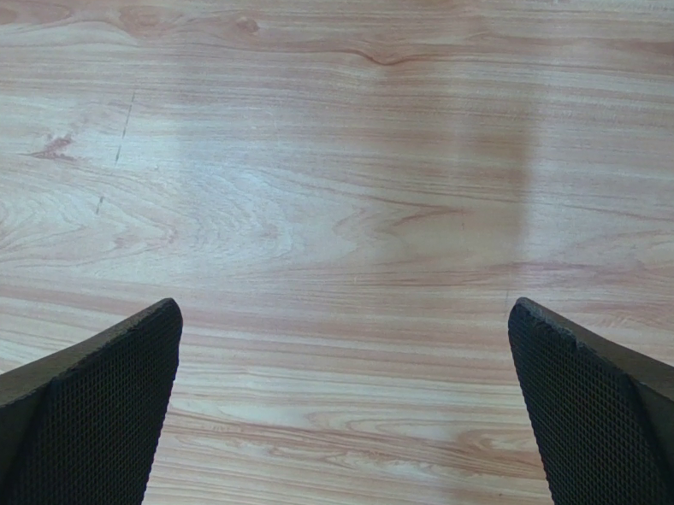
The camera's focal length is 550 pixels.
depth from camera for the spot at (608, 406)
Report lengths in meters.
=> ~0.092 meters
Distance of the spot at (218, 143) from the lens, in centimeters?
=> ~25.0 centimeters
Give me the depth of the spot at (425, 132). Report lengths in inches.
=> ~9.2 inches
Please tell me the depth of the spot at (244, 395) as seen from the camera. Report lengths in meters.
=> ~0.282 meters
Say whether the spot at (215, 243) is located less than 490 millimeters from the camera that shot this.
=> Yes
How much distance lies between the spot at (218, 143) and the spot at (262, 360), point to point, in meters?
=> ~0.107 meters
